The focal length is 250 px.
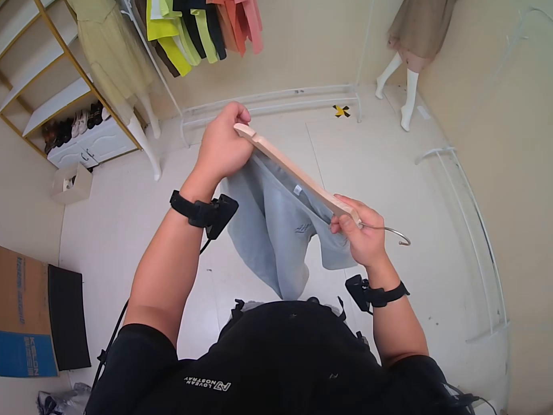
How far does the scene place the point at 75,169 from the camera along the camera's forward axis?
160.2cm

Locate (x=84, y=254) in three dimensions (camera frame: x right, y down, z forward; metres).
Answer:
(-1.544, 0.374, 1.508)

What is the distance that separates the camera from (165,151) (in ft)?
6.219

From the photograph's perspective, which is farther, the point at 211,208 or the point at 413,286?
the point at 413,286

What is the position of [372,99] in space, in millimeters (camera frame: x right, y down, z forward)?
(812, -918, 1851)

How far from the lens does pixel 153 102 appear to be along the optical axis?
1587mm

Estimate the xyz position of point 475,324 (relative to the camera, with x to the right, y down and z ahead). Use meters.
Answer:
(1.266, 0.751, 1.057)

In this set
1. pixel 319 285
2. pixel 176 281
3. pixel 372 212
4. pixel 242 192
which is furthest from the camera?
pixel 319 285

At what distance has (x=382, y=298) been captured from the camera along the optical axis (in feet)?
1.189

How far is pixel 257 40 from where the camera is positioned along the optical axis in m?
1.088

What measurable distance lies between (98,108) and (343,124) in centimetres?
197.5

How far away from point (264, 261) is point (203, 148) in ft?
1.329

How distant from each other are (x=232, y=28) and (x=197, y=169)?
3.564ft

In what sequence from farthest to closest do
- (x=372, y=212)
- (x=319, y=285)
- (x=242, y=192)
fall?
1. (x=319, y=285)
2. (x=242, y=192)
3. (x=372, y=212)

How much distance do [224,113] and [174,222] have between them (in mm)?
167

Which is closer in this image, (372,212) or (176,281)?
(176,281)

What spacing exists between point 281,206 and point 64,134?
2.153m

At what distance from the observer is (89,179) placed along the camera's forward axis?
5.529 ft

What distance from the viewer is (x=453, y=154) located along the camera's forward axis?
145.5 centimetres

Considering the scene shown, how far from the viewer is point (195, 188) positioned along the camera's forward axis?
321 millimetres

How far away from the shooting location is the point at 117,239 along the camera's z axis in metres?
1.560

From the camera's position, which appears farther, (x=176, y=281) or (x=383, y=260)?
(x=383, y=260)

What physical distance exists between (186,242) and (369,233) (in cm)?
26.0
